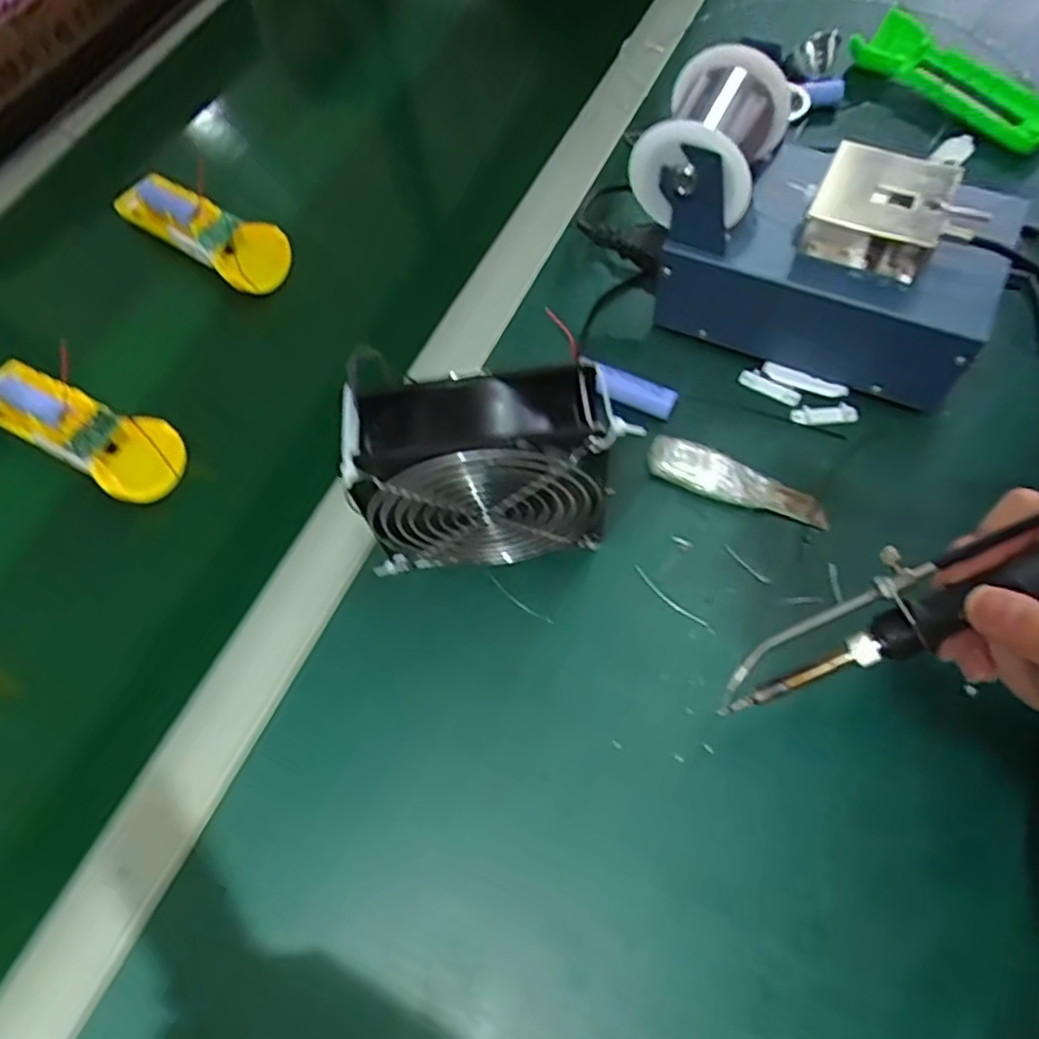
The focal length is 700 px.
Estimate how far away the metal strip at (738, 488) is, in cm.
41.2
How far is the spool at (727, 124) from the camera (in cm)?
39.1
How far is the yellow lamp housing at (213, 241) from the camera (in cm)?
53.8
